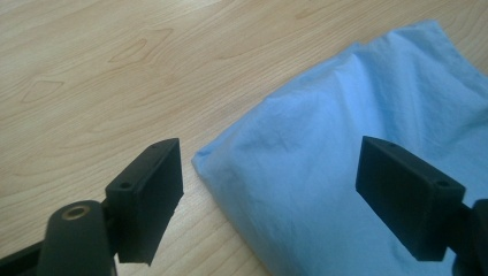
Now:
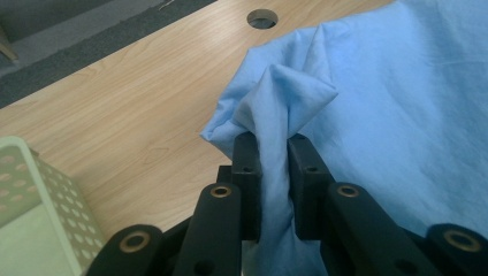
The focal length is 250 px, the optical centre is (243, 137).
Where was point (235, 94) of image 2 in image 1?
moved
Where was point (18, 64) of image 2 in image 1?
out of view
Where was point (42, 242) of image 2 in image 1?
out of view
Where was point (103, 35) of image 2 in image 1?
out of view
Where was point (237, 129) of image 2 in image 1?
moved
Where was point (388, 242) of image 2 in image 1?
on the gripper
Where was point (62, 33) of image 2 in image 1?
out of view
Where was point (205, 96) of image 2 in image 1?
[130, 14]
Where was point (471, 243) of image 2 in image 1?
on the gripper
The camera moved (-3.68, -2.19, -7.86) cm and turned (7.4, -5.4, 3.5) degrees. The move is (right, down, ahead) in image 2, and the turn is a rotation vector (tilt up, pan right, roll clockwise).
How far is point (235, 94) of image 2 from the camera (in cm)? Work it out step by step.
Match in image 1: it moved, so can't triangulate
Depth by eye ≈ 12.4 cm
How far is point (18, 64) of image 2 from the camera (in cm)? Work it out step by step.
Match in image 1: out of view, so can't triangulate
Depth by eye ≈ 115.8 cm
